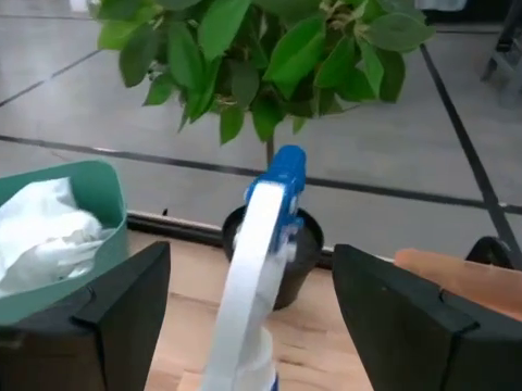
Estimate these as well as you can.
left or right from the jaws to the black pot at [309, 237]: Right
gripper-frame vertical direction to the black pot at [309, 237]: Down
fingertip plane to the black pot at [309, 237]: 0.288 m
